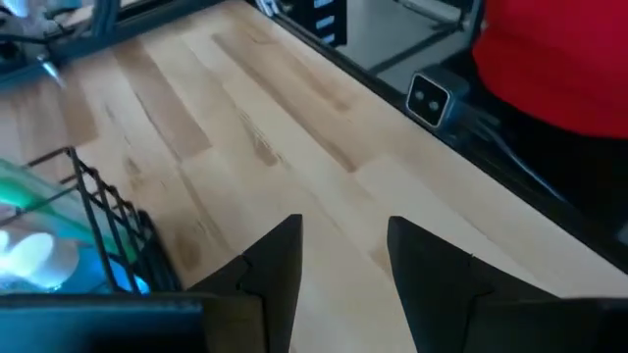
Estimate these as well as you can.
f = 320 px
Point (333, 321) vs point (49, 88), which is nearer the lens?
A: point (333, 321)
B: point (49, 88)
A
Which object lies further away from the lens, point (344, 227) or point (374, 297)?
A: point (344, 227)
B: point (374, 297)
A
How far is point (254, 193) from where the picture was taken?
A: 302 mm
B: 186 mm
A
Compared with point (216, 47), is point (140, 145) farther from the camera?
A: No
B: Yes
A
Please determine how far apart point (374, 297) and point (140, 145) are.
A: 155 mm
B: 573 mm
C: 298 mm
C
